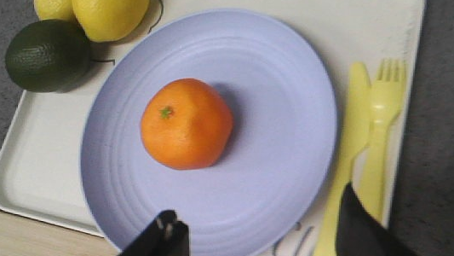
Input: Does reaching the tray at (360, 14) mean moving the hand left or right?
Output: I'm going with right.
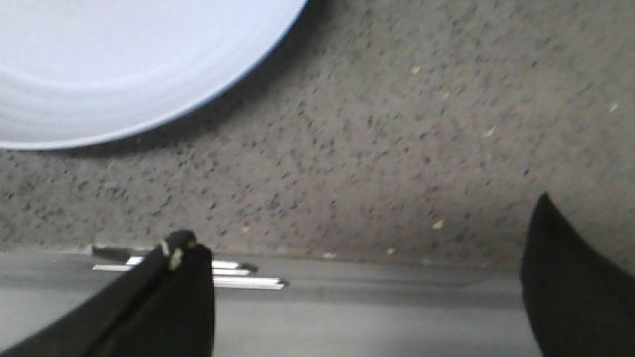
Input: Does reaching the plate at (113, 58) mean moving the hand left or right?
Output: I'm going with left.
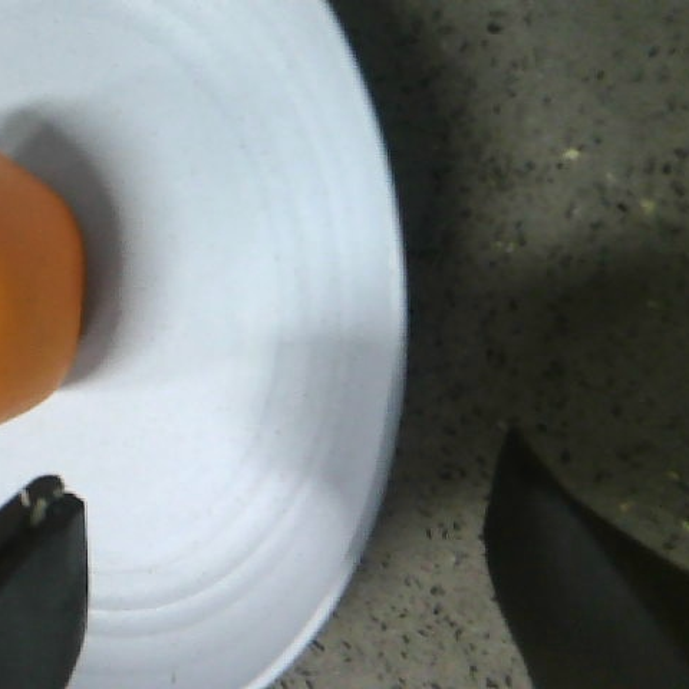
Input: Does reaching the plate at (218, 424) mean moving the hand left or right?
Output: I'm going with left.
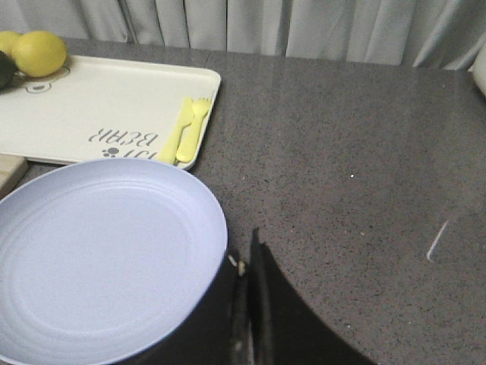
Input: Does reaching the plate at (114, 243) mean moving the hand left or right?
Output: I'm going with left.
